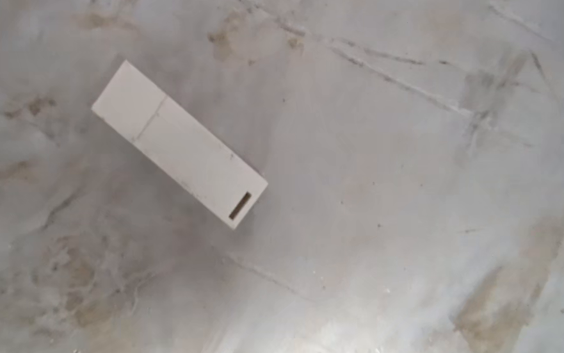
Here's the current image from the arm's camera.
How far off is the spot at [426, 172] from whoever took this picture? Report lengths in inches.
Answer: 5.6
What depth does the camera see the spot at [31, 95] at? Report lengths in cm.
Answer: 12.0
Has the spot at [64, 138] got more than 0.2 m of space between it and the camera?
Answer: no
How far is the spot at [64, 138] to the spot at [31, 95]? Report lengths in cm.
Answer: 1.5
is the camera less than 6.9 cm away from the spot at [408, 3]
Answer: no
